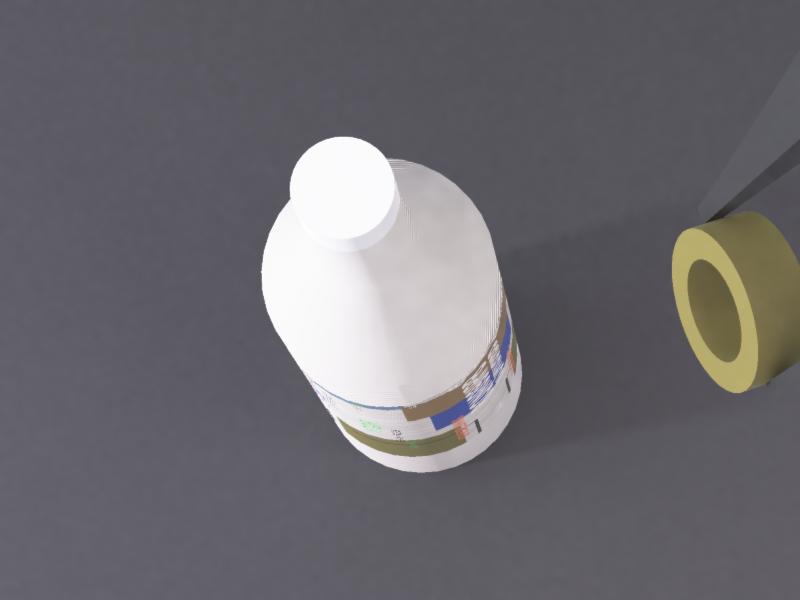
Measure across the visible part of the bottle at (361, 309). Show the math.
True span ≈ 7.4 cm
Edge pixels: (277, 331), (500, 275)
Span in pixels = √((500 − 277)² + (331 − 275)²) = 230 px
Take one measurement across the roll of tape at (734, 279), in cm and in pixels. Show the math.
True span ≈ 5.0 cm
Edge pixels: (715, 220), (769, 380)
Span in pixels = √((769 − 715)² + (380 − 220)²) = 169 px
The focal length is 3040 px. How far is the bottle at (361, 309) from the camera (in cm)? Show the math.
Depth = focal length × true span ÷ span in pixels = 3040 × 7.4 ÷ 230 = 97.8 cm
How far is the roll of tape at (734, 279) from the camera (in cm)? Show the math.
Depth = focal length × true span ÷ span in pixels = 3040 × 5.0 ÷ 169 = 89.9 cm
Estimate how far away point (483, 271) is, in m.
0.97
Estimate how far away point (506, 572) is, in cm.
114.4
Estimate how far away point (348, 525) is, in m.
1.15
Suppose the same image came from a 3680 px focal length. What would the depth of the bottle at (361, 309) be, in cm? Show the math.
Depth = focal length × true span ÷ span in pixels = 3680 × 7.4 ÷ 230 = 118.4 cm
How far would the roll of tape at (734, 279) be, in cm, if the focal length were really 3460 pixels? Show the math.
Depth = focal length × true span ÷ span in pixels = 3460 × 5.0 ÷ 169 = 102.4 cm
